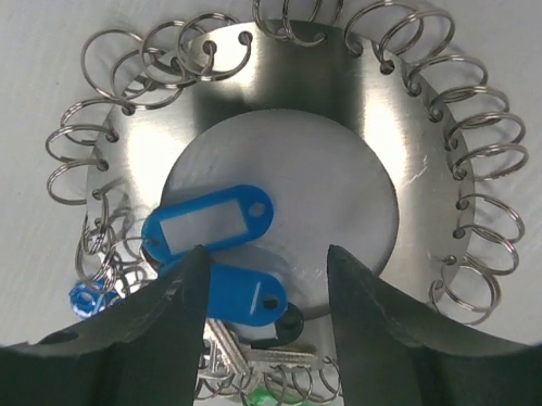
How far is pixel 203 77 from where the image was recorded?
0.453 feet

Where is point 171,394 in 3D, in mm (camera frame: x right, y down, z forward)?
(-22, 42, 93)

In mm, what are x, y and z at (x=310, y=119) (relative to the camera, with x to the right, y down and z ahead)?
(13, -28, 141)

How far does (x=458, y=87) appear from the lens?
0.134 m

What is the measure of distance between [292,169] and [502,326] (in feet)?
0.350

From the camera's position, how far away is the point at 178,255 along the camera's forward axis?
15.9 centimetres

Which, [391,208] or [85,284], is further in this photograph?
[85,284]

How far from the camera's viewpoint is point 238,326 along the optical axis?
0.175 meters

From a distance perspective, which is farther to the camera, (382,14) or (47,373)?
(382,14)

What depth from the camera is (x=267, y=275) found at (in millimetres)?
160

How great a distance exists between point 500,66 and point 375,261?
7.8cm

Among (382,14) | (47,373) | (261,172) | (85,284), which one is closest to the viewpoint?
(47,373)

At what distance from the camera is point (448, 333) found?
76 millimetres

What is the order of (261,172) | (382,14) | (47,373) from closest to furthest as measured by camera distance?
1. (47,373)
2. (382,14)
3. (261,172)

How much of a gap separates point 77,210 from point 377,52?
121 mm

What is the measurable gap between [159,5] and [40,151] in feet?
0.224

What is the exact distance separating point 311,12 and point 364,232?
7.7 cm

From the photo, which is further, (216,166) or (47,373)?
(216,166)

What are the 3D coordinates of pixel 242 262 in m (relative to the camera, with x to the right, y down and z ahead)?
(-0.011, 0.023, 0.165)

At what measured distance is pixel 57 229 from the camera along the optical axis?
0.165 m

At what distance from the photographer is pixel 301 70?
0.135 metres

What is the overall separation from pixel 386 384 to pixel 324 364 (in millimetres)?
113

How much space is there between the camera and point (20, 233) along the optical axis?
167 mm
